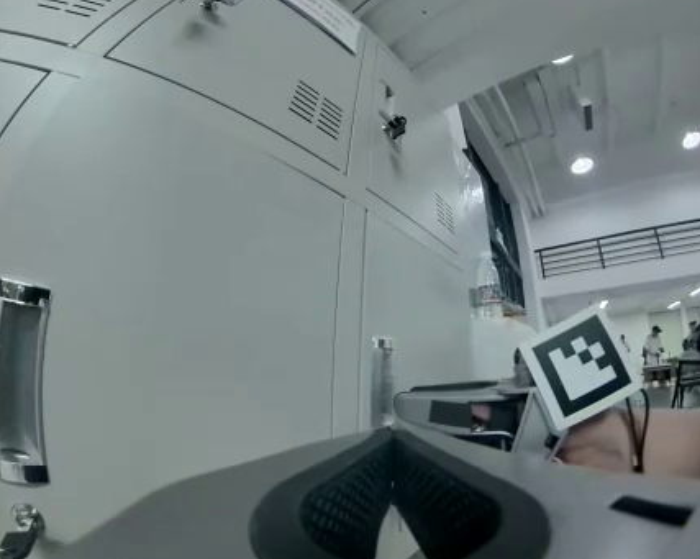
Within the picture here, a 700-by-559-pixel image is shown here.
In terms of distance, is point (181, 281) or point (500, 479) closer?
point (500, 479)

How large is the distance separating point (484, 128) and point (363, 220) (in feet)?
14.924

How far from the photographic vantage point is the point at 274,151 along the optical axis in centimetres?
21.7

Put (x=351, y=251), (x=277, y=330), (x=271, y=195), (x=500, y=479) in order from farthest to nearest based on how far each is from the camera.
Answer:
1. (x=351, y=251)
2. (x=271, y=195)
3. (x=277, y=330)
4. (x=500, y=479)

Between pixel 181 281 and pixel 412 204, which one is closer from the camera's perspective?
pixel 181 281

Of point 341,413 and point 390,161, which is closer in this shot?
point 341,413

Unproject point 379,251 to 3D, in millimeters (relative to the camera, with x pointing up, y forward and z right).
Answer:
(33, 288, 34)

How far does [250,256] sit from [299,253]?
44mm

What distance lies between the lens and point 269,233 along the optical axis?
0.200 metres

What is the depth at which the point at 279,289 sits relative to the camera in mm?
195

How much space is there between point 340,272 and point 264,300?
81mm

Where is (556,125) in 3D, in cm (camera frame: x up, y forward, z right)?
(297.5, 325.3, 359.3)

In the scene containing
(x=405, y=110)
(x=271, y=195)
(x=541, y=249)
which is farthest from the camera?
(x=541, y=249)

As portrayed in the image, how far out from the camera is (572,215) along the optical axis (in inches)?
171.91

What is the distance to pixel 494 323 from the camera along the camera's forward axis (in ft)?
1.399

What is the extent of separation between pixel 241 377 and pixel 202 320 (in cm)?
4.7

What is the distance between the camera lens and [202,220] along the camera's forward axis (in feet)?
0.543

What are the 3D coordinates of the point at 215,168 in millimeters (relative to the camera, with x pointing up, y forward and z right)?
(86, 178, -104)

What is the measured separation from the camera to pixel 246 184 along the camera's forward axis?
0.634ft

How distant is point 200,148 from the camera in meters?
0.172

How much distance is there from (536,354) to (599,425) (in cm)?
7.8

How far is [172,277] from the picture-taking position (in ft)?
0.478

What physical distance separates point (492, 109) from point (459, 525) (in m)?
4.821
